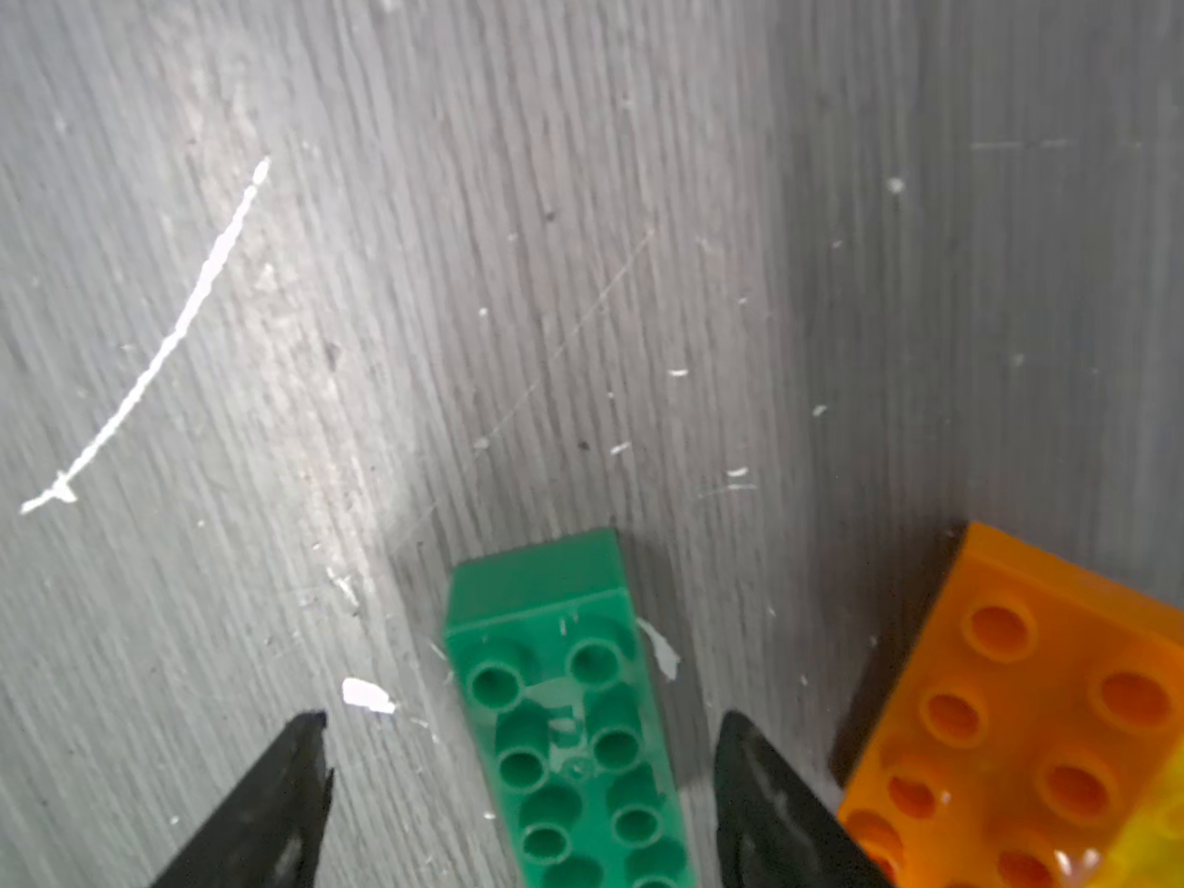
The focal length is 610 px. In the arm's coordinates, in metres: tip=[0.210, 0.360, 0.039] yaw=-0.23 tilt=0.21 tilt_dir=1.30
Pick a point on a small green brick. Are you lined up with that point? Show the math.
Small green brick: at (546, 651)
Spot straight below the gripper: (533, 719)
Error right in the picture ≈ 0.003 m
Error up in the picture ≈ 0.011 m
Picture right, in the arm's axes = (cos(yaw), sin(yaw)) = (cos(-0.23), sin(-0.23)) = (0.974, -0.228)
Picture up, in the arm's axes = (-sin(yaw), cos(yaw)) = (0.228, 0.974)
Move = error right · picture right + error up · picture up = 0.003 · (0.974, -0.228) + 0.011 · (0.228, 0.974) = (0.005, 0.010) m
New position = tip + move = (0.210, 0.360) + (0.005, 0.010) = (0.215, 0.370) m
Length of the move = √(0.005² + 0.010²) = 0.011 m
Lined up (within 0.02 m)? 0.011 < 0.02, so yes
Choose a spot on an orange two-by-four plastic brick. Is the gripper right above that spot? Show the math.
Orange two-by-four plastic brick: at (1054, 689)
Spot straight below the gripper: (533, 719)
Error right in the picture ≈ 0.078 m
Error up in the picture ≈ 0.011 m
Picture right, in the arm's axes = (cos(yaw), sin(yaw)) = (cos(-0.23), sin(-0.23)) = (0.974, -0.228)
Picture up, in the arm's axes = (-sin(yaw), cos(yaw)) = (0.228, 0.974)
Move = error right · picture right + error up · picture up = 0.078 · (0.974, -0.228) + 0.011 · (0.228, 0.974) = (0.078, -0.007) m
New position = tip + move = (0.210, 0.360) + (0.078, -0.007) = (0.288, 0.353) m
Length of the move = √(0.078² + (-0.007)²) = 0.078 m
Lined up (within 0.02 m)? 0.078 ≥ 0.02, so no
